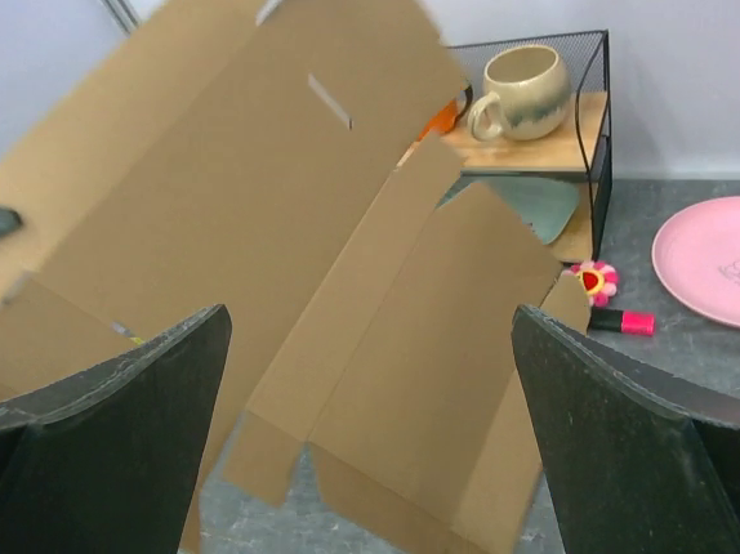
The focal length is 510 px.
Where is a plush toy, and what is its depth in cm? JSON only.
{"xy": [597, 276], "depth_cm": 62.5}
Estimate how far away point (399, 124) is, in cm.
35.5
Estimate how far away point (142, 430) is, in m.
0.094
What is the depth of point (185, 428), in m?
0.115
